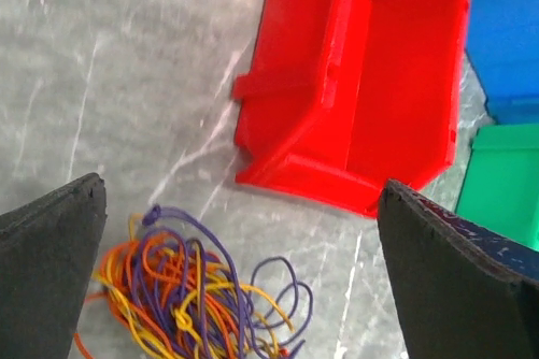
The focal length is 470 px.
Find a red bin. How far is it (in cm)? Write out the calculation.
Pixel: (389, 105)
Edges: (259, 31), (463, 51)
Size in the image = sqrt((463 - 259)^2 + (51 - 31)^2) = 205 px
Actual size: about 13.1 cm
Depth = focal length * actual size / size in the image = 470 * 13.1 / 205 = 30.0 cm
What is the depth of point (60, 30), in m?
0.217
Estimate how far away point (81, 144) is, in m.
0.221
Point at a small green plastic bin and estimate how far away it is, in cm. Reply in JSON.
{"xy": [532, 181], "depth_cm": 39.1}
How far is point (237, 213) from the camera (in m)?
0.277
